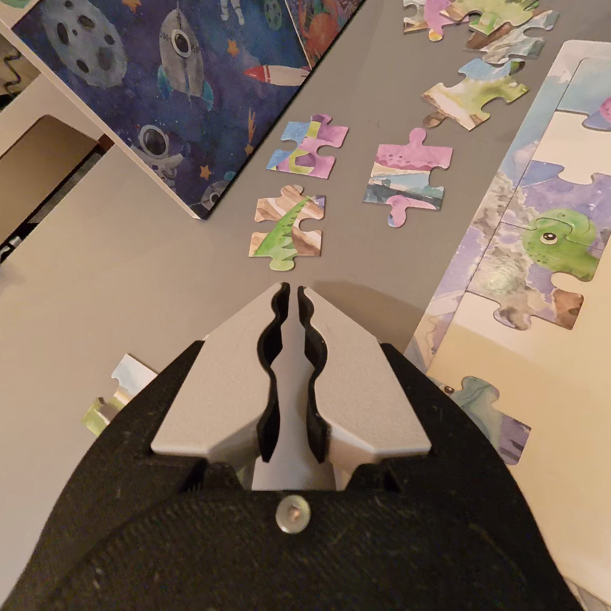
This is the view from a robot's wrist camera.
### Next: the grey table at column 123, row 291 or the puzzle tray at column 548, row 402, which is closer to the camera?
the puzzle tray

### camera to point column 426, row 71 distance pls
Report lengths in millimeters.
216 mm

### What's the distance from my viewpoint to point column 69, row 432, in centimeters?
17 cm

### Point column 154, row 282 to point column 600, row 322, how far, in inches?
10 in

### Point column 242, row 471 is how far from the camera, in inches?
3 in

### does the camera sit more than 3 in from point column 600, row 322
yes

